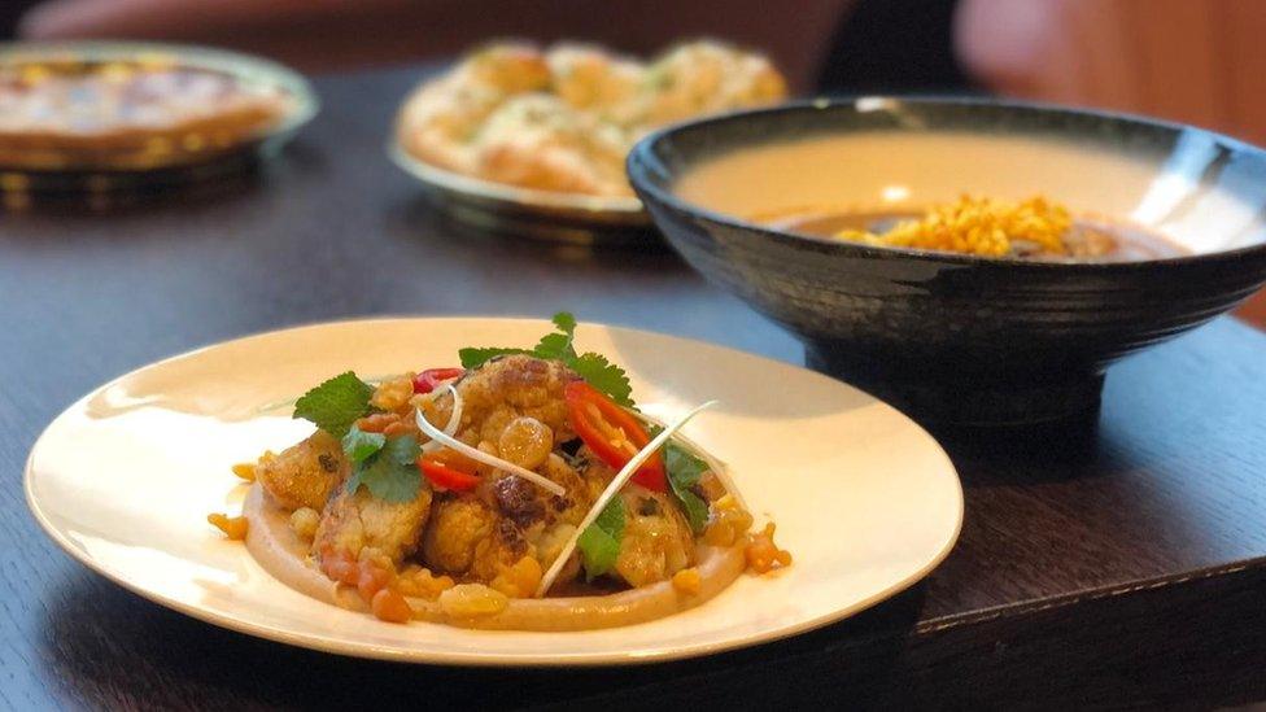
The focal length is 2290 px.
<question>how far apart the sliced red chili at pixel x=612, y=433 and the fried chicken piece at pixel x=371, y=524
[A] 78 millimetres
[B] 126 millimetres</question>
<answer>[A]</answer>
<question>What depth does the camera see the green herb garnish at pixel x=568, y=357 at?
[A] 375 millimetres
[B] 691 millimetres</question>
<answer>[B]</answer>
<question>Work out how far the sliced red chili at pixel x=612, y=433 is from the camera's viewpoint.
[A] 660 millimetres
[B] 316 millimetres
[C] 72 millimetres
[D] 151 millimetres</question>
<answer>[A]</answer>
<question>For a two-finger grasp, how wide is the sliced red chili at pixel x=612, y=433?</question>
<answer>15 millimetres</answer>
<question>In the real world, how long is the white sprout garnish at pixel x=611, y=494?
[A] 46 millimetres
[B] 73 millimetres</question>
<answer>[B]</answer>
